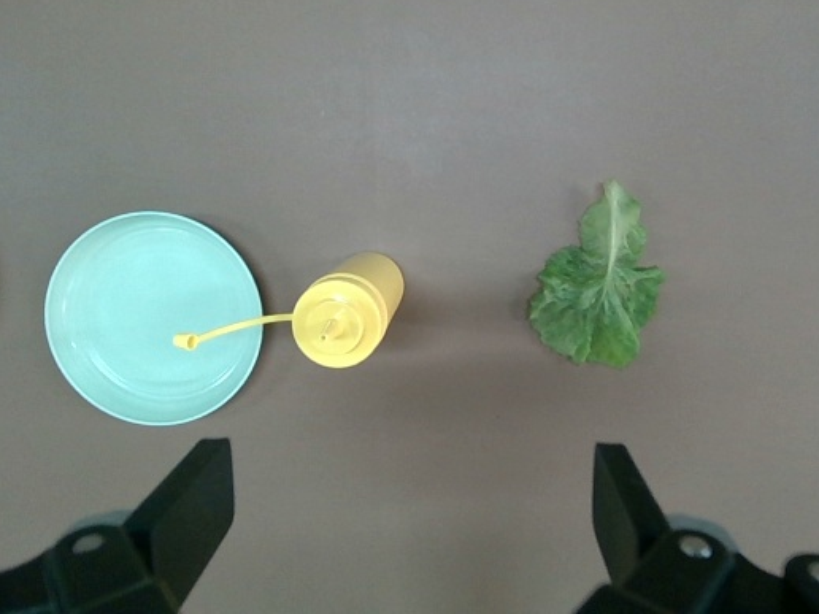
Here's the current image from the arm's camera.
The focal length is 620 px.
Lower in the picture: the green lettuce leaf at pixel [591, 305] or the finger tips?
the finger tips

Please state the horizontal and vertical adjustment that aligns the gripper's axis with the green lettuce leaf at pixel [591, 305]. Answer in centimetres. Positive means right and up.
13.5, -5.0

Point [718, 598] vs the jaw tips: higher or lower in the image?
lower

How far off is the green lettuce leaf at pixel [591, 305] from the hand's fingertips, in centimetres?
42.0

